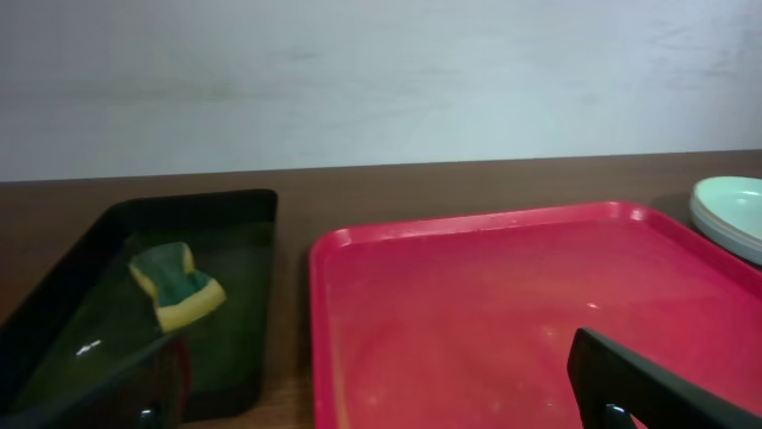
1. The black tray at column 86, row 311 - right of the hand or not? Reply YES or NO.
NO
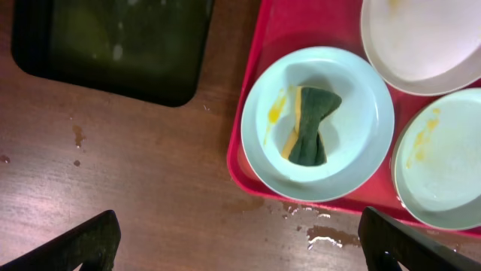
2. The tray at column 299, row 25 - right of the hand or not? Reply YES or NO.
YES
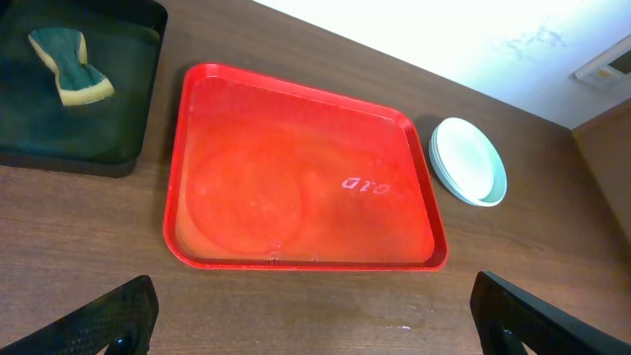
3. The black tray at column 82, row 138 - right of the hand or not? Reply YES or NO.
NO
